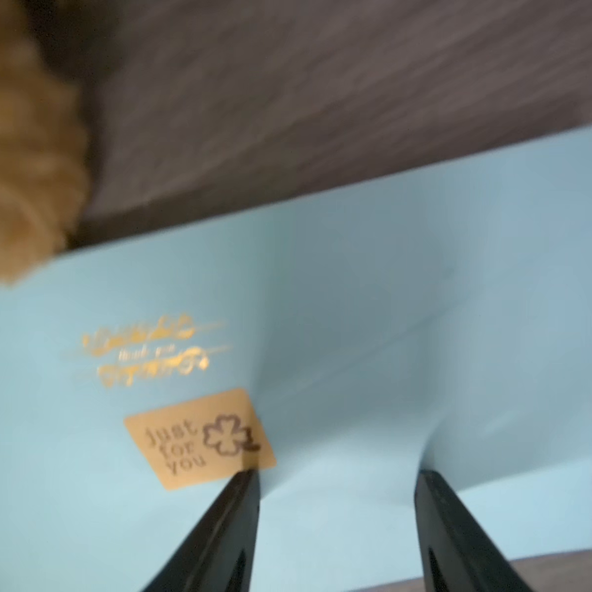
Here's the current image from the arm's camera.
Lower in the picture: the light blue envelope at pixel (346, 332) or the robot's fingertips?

the robot's fingertips

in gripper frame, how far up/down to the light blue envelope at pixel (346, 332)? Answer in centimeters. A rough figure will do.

up 4 cm

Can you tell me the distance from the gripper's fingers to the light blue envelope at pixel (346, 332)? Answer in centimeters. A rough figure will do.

4 cm

